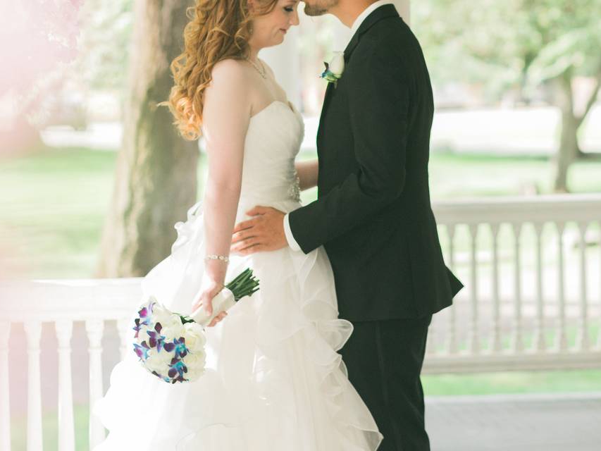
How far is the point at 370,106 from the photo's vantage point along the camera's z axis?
152 inches

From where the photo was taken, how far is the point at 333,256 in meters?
4.26

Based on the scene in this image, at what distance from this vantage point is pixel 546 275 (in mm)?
22361

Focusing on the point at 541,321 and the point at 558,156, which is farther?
the point at 558,156

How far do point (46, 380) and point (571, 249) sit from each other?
12.6 meters

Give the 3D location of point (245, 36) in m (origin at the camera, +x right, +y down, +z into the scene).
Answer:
(-0.15, -0.51, 4.35)

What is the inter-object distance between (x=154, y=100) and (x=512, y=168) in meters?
20.8

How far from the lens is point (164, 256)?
1392 cm

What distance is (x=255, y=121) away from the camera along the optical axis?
4276mm

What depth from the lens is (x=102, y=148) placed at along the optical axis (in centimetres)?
3624

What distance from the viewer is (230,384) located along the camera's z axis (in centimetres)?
416

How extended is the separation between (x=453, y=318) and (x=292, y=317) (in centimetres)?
421

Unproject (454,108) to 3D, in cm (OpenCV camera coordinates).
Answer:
(376, -287, 3907)

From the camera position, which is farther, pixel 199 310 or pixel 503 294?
pixel 503 294

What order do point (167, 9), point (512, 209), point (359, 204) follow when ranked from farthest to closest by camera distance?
point (167, 9) > point (512, 209) > point (359, 204)

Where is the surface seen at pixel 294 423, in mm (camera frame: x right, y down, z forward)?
(-16, 508, 4099)

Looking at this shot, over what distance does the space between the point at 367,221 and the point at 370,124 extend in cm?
35

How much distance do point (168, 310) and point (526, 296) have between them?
13410 millimetres

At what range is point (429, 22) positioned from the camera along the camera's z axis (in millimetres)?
28829

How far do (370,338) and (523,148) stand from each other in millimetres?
32243

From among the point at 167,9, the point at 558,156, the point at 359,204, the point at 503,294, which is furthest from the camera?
the point at 558,156

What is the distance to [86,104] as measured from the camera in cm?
3083

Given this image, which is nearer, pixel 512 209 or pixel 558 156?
pixel 512 209
